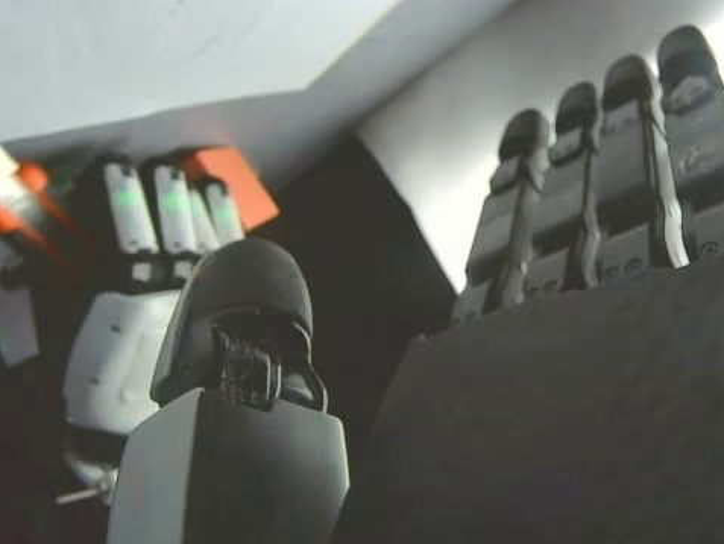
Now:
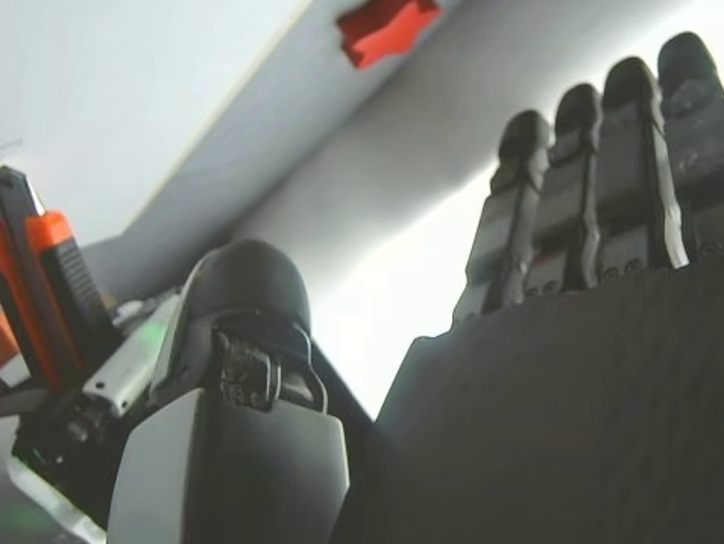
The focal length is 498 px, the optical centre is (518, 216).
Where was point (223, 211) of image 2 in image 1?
[368, 96]
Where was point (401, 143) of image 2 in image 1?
[544, 47]
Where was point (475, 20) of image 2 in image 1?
out of view
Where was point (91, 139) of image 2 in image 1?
out of view
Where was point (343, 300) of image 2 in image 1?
[461, 199]
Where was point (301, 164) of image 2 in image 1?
[440, 62]
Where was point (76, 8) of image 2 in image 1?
out of view
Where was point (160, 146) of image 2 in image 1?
out of view
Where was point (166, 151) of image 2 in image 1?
[375, 2]
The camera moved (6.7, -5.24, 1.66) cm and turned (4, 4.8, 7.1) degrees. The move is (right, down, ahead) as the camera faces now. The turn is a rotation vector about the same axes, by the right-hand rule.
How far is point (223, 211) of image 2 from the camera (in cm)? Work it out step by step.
Match in image 1: (368, 96)
Lens distortion: small
Without the rotation = (368, 96) rotated by (-4, -4.8, -7.1) degrees = (312, 151)
Shift in x = 312 - 223 = 89 px
Pixels from centre = 312 - 518 = -206 px
Depth = (focal length · move right - pixels from centre · move ahead) / shift = (498 · 6.7 - (-206) · 1.66) / 89 = (3336.6 - (-341.96)) / 89 = 3678.56 / 89 = 41.3 cm
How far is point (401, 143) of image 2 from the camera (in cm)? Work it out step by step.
Match in image 1: (544, 47)
Lens distortion: small
Without the rotation = (544, 47) rotated by (-4, -4.8, -7.1) degrees = (484, 85)
Shift in x = 484 - 401 = 83 px
Pixels from centre = 484 - 518 = -34 px
Depth = (focal length · move right - pixels from centre · move ahead) / shift = (498 · 6.7 - (-34) · 1.66) / 83 = (3336.6 - (-56.44)) / 83 = 3393.04 / 83 = 40.9 cm
